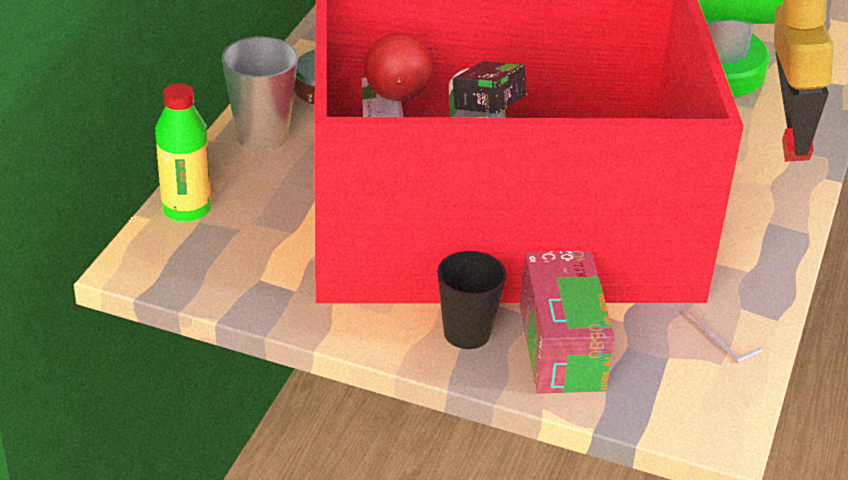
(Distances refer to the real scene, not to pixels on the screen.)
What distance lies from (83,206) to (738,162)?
29.92 inches

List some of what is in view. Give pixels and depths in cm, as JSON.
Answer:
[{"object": "cup", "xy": [260, 95], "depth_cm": 169.4}]

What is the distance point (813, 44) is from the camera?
147.2 cm

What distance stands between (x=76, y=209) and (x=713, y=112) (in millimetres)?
743

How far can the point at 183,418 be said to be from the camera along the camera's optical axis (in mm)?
2264

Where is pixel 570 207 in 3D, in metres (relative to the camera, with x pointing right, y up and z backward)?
(0.142, 0.031, -1.492)

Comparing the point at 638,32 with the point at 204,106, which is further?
the point at 204,106

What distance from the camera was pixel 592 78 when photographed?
5.726ft

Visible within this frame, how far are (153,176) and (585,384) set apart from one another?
733 millimetres

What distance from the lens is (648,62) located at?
5.693ft

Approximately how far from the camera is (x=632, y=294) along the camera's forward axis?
1.567 meters

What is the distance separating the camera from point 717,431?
1437mm

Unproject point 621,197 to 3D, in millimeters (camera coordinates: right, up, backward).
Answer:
(190, 41, -1487)

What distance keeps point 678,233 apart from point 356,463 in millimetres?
1142

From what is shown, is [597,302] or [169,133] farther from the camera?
[169,133]

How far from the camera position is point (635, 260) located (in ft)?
5.048

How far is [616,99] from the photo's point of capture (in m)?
1.765

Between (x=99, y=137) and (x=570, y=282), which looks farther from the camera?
(x=99, y=137)
